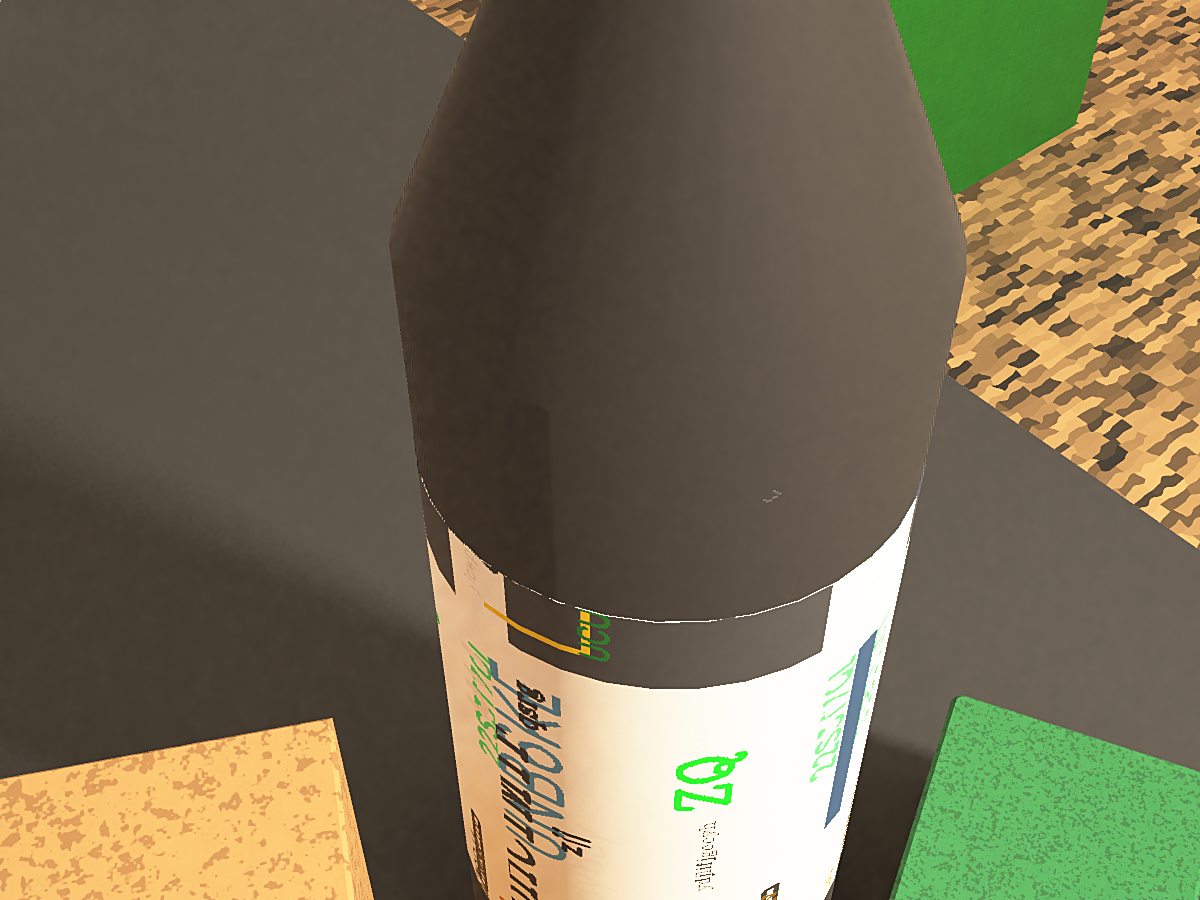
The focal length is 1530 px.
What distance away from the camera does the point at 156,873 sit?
0.233 meters

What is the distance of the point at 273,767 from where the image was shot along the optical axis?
0.806 ft

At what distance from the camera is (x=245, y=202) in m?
0.514

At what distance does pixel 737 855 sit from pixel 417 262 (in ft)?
0.385

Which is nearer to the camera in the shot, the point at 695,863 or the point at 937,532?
the point at 695,863

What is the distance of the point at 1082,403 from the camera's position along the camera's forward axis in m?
1.484

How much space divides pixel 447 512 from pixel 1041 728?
0.171 m

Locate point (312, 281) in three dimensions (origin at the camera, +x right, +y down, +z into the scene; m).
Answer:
(-0.091, -0.053, 0.485)

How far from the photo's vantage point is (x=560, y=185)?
6.67 inches

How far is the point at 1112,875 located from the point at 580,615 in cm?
15.6

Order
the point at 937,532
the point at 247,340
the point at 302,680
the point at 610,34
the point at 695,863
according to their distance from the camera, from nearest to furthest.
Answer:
the point at 610,34
the point at 695,863
the point at 302,680
the point at 937,532
the point at 247,340

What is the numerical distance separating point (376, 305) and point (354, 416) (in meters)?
0.049

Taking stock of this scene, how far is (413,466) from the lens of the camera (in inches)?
16.88

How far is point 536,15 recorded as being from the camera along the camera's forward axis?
16.6cm

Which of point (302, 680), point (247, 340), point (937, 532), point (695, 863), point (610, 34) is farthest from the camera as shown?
point (247, 340)

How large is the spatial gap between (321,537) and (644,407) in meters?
0.250

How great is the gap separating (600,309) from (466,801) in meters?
0.135

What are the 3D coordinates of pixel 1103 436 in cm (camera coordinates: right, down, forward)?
(47.8, -1.3, 145.3)

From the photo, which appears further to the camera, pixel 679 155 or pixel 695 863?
pixel 695 863

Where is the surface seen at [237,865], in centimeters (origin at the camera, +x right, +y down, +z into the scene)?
(-5.5, 6.3, 23.4)

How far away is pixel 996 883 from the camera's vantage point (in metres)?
0.302

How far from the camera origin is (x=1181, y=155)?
176.7cm
